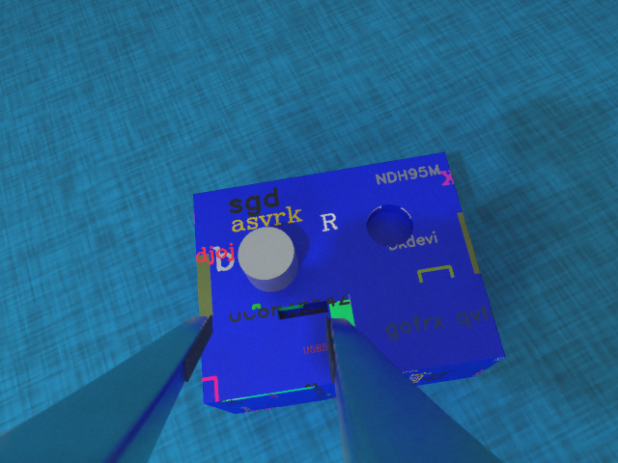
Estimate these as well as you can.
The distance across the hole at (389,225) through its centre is 2.2 cm.
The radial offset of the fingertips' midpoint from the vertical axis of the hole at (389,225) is 7.8 cm.
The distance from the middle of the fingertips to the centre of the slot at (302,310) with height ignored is 2.3 cm.
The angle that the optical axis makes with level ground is 66°.
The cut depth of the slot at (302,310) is 1.0 cm.
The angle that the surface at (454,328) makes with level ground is 0°.
